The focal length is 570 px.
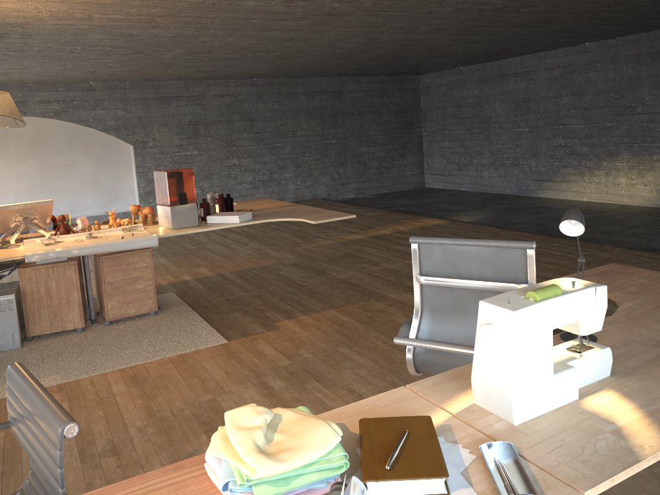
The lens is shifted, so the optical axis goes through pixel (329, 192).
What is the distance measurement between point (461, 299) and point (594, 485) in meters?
0.98

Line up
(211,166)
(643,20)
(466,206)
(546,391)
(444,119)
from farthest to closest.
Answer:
(444,119) > (211,166) > (466,206) > (643,20) > (546,391)

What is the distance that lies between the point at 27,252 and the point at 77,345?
77 cm

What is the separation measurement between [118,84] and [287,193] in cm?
383

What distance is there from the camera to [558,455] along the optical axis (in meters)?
1.15

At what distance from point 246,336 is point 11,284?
6.26ft

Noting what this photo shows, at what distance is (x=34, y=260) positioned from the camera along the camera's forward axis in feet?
12.3

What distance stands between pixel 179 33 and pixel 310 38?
5.36ft

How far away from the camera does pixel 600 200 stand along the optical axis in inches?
369

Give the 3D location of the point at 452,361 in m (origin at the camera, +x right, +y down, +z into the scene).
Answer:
(0.44, 0.60, 2.02)

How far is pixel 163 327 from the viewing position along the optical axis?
435cm

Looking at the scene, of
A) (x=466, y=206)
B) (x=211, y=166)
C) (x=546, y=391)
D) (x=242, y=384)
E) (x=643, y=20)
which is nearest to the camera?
(x=546, y=391)

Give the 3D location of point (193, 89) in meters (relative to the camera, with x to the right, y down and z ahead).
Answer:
(-2.56, -1.91, 10.64)

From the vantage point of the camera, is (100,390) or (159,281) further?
(159,281)

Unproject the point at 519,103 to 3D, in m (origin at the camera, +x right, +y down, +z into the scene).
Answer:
(3.55, -1.66, 10.63)

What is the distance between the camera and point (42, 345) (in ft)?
13.6

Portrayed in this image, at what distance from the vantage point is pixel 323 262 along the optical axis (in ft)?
20.2

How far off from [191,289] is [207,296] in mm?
340

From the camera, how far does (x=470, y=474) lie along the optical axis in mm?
1109

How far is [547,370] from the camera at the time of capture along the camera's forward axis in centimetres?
130

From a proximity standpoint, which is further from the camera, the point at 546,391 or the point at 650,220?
the point at 650,220

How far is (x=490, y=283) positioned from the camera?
192cm
